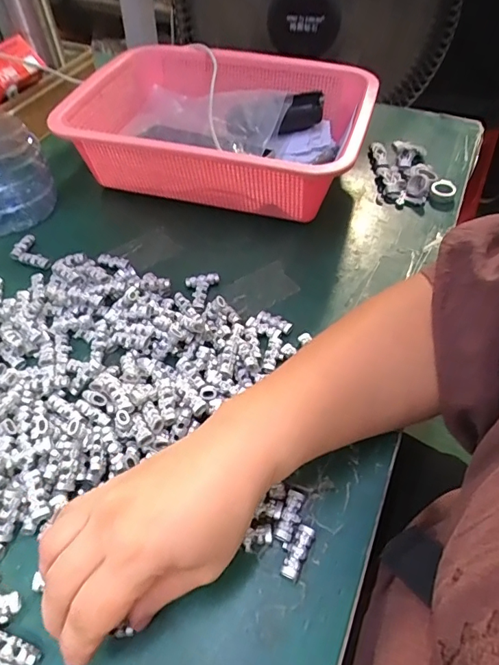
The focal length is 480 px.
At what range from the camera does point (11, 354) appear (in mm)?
368

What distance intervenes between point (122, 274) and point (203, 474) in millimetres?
235

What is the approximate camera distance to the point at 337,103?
20.52 inches

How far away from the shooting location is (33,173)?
47.6cm

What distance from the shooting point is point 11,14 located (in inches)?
21.07

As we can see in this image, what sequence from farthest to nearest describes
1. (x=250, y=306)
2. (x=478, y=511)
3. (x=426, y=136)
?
(x=426, y=136) > (x=250, y=306) > (x=478, y=511)

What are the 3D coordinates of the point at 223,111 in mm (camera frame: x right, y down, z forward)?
(-28, -243, 522)

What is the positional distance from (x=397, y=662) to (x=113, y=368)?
0.258 meters

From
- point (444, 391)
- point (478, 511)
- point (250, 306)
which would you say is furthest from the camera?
point (250, 306)

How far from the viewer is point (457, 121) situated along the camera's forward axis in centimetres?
59.5

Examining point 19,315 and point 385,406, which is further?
point 19,315

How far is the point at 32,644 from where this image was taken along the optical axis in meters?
0.252

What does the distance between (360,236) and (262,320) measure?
0.149 meters

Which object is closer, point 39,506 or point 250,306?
point 39,506

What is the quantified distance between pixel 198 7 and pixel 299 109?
30.7 cm

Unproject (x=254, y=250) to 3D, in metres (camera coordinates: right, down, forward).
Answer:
(0.005, -0.077, 0.450)

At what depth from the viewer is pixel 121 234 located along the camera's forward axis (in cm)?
46.9

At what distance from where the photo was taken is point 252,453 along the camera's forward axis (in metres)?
0.244

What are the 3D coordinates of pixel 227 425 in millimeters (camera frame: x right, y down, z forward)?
(-12, 51, 261)

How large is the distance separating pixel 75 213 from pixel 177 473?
34.5 cm

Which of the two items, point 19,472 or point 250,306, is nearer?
point 19,472

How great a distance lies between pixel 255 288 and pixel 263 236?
0.234 ft

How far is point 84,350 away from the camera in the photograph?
379mm
